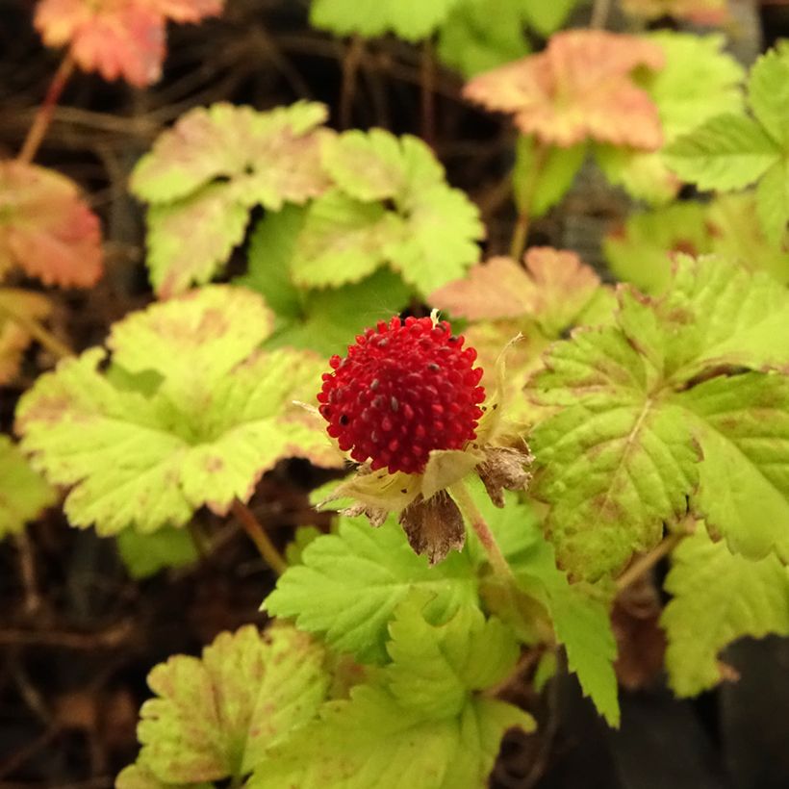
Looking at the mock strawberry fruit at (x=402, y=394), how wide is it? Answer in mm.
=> 12 mm
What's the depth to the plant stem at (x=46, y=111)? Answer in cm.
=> 15.8 cm
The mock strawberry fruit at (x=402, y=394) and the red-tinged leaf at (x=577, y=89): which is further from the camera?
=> the red-tinged leaf
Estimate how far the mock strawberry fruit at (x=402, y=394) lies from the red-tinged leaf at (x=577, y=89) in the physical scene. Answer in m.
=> 0.070 m
